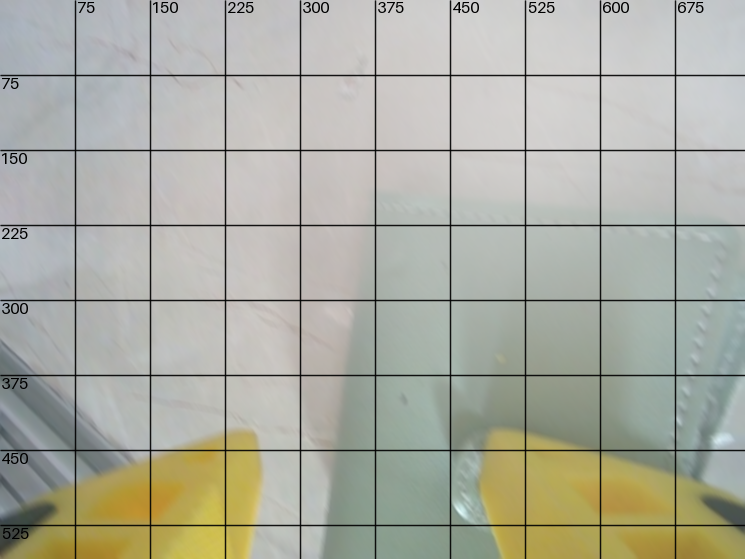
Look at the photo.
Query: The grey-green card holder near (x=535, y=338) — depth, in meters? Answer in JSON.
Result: {"result_m": 0.085}
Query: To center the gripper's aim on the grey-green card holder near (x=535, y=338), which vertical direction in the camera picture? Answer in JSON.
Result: {"result": "up"}
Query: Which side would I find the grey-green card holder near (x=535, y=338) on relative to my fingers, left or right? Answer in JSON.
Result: {"result": "right"}
